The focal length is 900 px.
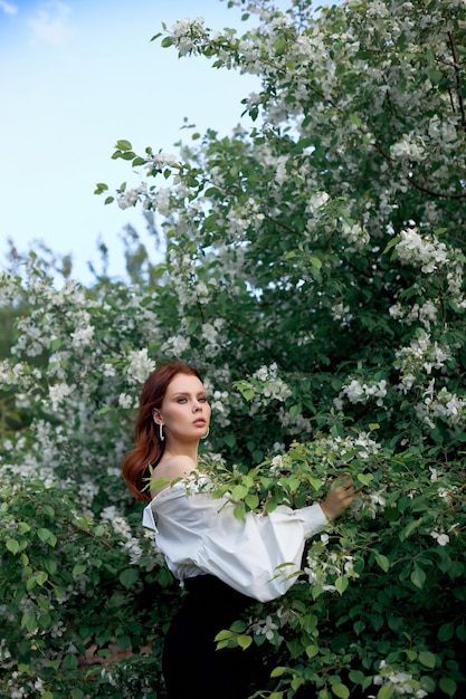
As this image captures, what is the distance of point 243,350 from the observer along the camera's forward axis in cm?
414

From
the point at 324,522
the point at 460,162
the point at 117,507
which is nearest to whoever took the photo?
the point at 324,522

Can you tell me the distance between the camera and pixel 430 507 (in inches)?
104

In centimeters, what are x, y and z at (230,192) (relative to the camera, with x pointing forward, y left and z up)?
(390, 1, 68)

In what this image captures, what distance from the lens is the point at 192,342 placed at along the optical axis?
156 inches

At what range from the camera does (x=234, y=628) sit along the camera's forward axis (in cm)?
263

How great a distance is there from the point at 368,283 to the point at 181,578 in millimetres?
1769

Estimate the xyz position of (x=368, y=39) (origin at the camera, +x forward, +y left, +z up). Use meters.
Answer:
(3.55, -0.54, 1.23)

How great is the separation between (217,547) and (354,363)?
1.40 metres

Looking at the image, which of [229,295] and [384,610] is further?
[229,295]

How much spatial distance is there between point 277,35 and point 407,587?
2.22 metres

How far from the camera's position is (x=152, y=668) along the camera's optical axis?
3562mm

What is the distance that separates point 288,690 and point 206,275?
205 cm

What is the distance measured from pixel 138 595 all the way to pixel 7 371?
1.18m

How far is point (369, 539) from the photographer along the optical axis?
264cm

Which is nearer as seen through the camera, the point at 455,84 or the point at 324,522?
the point at 324,522

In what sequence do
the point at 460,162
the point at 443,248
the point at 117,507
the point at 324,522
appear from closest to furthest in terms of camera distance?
the point at 324,522, the point at 443,248, the point at 460,162, the point at 117,507

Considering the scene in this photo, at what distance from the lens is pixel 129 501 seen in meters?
4.54

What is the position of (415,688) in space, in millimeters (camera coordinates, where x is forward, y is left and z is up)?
(2385, -485, -903)

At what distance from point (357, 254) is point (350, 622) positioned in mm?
1524

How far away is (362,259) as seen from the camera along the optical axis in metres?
3.67

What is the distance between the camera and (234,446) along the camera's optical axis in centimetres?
387

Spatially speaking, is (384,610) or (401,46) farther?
(401,46)
